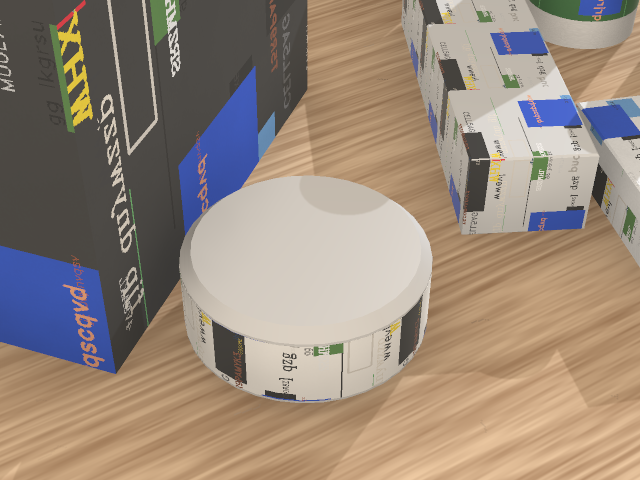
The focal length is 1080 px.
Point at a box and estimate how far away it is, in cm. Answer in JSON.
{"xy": [500, 116], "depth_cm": 41.9}
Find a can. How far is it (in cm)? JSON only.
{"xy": [305, 288], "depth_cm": 34.6}
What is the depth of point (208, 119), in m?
0.39
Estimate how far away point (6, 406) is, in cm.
35.4
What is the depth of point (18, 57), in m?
0.29
